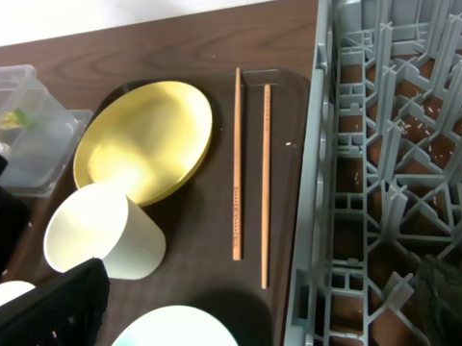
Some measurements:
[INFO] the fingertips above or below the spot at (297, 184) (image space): below
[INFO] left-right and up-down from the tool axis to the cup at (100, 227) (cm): 13.5 left; 8.6 down
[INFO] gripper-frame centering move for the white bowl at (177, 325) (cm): 6.0 left; 13.4 down
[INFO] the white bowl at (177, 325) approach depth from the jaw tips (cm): 9.4
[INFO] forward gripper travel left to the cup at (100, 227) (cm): 15.3
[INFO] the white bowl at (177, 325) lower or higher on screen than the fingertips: lower
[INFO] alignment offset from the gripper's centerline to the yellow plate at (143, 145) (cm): 14.3 left; 6.3 down
